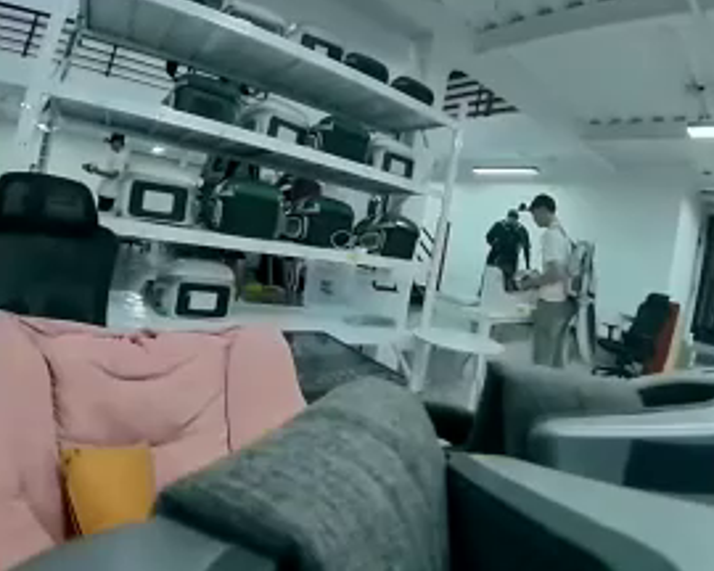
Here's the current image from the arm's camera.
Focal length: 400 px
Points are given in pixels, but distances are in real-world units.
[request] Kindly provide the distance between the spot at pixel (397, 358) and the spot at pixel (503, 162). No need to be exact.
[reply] 3.7 m.
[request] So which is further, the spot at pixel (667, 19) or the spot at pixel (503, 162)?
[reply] The spot at pixel (503, 162).
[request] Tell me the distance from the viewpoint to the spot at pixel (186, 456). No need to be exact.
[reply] 0.8 m.
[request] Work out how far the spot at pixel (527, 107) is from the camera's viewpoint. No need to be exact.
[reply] 3.4 m.
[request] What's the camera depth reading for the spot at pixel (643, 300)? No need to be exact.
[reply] 4.1 m.
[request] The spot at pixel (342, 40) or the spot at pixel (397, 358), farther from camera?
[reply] The spot at pixel (397, 358).
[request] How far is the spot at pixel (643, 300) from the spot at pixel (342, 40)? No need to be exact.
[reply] 4.5 m.
